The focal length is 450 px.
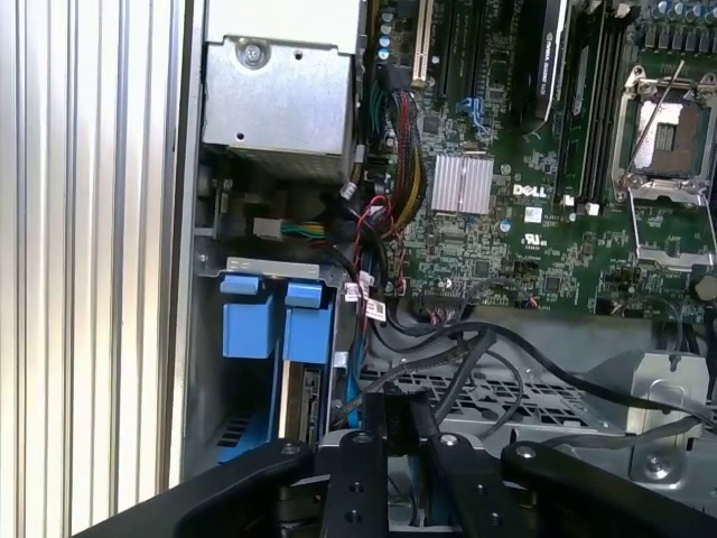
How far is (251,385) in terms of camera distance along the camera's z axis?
0.340 m

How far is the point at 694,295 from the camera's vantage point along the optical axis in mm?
352

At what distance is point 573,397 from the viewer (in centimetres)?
33.4

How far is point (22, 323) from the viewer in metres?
0.357

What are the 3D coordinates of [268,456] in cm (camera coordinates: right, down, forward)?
(-2.0, 4.1, 10.0)

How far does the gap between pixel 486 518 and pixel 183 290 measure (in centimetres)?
16.1

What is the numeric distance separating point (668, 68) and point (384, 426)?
36.9cm

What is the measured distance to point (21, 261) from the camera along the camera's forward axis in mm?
352

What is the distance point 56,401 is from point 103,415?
0.039 metres

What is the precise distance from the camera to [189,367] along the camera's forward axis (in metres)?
0.212

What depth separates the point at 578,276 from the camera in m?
0.353

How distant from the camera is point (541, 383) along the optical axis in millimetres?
360

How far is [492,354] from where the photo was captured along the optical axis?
0.365 m

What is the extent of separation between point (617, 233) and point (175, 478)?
349 mm

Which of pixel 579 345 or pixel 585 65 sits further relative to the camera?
pixel 579 345

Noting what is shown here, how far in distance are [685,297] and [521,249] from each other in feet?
0.458

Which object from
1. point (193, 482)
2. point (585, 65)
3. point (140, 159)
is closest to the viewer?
point (193, 482)

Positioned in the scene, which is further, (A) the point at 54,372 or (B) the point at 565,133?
(A) the point at 54,372

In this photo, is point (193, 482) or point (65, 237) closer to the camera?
point (193, 482)

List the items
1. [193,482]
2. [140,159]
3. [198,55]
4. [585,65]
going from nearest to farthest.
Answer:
1. [193,482]
2. [198,55]
3. [585,65]
4. [140,159]

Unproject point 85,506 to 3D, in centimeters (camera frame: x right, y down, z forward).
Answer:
(-23.1, 19.6, 37.2)

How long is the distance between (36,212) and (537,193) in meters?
0.395

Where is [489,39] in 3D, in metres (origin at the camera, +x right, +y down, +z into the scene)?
(0.098, -0.176, 0.329)
